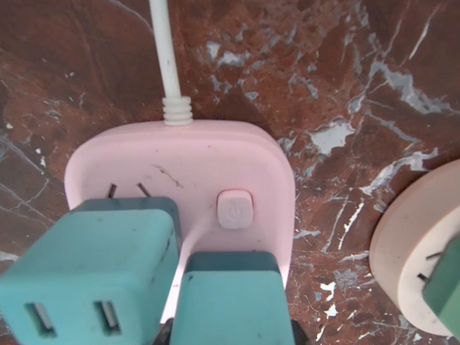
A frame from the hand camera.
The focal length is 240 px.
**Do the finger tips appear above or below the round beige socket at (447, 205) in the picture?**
below

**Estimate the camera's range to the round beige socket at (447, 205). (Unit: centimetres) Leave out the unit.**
11.3

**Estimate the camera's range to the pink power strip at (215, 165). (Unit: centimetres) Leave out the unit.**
9.3

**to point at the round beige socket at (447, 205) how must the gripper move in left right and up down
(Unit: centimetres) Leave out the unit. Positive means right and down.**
10.7, -3.3

